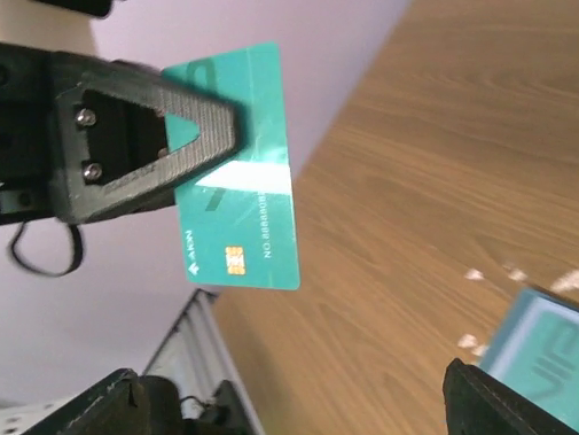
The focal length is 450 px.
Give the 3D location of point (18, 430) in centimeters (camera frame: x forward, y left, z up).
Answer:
(34.5, 21.4, -16.8)

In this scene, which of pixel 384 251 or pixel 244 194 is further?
pixel 384 251

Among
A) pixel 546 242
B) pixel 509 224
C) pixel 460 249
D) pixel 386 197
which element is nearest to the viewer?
pixel 546 242

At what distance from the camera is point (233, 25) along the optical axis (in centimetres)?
59.9

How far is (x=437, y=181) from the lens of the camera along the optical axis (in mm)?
420

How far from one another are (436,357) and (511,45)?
0.992 ft

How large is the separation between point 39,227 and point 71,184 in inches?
19.06

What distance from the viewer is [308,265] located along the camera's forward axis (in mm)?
518

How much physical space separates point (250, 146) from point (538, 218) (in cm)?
25.2

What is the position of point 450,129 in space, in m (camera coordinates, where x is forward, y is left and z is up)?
(0.440, -0.157, 0.086)

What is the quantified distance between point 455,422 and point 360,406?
29.3 cm

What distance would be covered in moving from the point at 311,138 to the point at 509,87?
0.32 metres

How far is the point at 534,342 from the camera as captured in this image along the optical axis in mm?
268

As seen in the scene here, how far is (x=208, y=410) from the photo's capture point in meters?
0.52

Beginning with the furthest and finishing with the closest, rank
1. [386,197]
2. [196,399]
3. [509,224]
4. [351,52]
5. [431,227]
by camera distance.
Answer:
1. [351,52]
2. [196,399]
3. [386,197]
4. [431,227]
5. [509,224]

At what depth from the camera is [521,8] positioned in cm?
44.2

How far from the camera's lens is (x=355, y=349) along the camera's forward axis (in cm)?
39.8

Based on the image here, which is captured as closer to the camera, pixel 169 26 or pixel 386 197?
pixel 386 197

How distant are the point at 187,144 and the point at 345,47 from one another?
552 millimetres

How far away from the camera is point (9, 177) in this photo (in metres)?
0.17

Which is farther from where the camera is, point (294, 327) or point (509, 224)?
point (294, 327)

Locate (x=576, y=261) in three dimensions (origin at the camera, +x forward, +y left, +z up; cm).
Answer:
(28.5, -18.5, -2.8)

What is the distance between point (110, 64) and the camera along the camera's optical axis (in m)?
0.17
